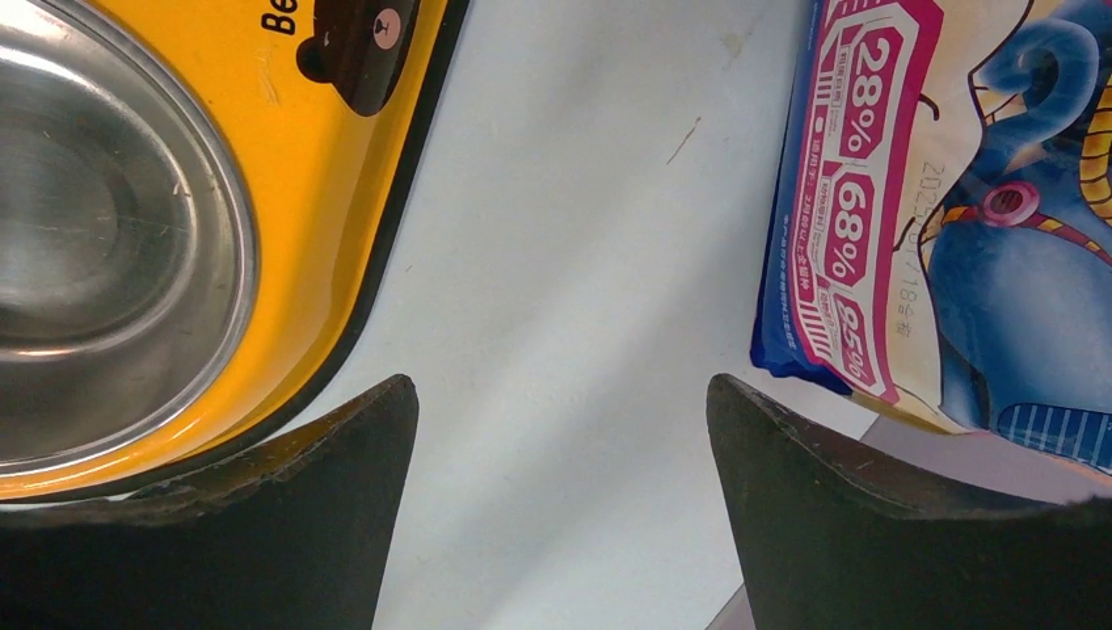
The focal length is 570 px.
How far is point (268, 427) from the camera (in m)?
0.228
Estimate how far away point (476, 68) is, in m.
0.212
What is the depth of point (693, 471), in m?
0.332
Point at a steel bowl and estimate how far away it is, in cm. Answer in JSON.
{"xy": [125, 213], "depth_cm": 18.4}
